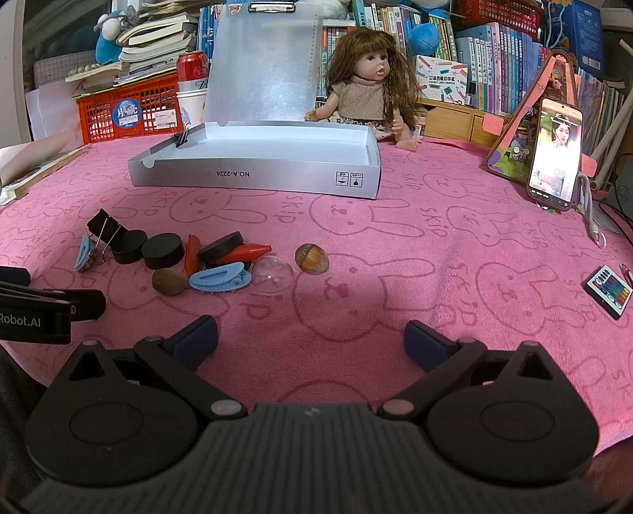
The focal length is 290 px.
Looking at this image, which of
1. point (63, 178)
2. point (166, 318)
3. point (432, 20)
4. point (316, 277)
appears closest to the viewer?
point (166, 318)

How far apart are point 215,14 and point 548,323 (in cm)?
75.9

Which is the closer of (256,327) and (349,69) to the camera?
(256,327)

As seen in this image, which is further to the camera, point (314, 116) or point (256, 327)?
point (314, 116)

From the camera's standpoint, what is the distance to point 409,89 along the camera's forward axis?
479mm

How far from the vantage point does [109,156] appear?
1.530ft

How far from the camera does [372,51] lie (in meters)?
0.422

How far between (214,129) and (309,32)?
0.947 feet

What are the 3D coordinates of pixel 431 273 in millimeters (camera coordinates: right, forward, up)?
(89, 207, -16)

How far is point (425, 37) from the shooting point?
0.462 meters

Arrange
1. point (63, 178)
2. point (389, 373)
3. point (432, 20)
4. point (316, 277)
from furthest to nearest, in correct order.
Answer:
point (432, 20)
point (63, 178)
point (316, 277)
point (389, 373)

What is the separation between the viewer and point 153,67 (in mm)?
502

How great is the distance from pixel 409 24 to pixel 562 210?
1.691ft

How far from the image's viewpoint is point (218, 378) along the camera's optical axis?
0.437 feet

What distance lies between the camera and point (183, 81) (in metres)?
0.482

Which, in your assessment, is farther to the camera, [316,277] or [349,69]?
[349,69]

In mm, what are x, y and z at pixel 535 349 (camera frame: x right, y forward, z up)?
(71, 70, -31)

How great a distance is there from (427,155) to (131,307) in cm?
49.1

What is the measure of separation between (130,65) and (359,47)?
1.772ft

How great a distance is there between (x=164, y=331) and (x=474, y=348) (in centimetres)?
15.7

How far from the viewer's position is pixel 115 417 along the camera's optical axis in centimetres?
4.4

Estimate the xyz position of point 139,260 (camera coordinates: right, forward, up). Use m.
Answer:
(-0.138, 0.206, -0.007)

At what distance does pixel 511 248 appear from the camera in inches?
9.42
